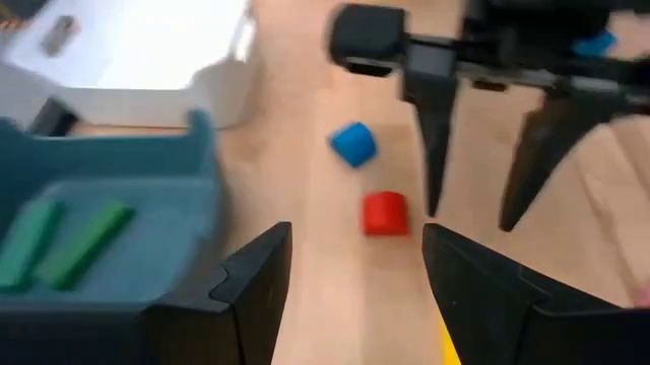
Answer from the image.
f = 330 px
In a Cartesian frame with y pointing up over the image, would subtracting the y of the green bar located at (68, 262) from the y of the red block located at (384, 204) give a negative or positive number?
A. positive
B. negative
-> A
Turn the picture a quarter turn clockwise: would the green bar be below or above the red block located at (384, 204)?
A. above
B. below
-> A
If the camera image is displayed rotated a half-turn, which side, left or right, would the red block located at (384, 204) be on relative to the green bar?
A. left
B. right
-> A
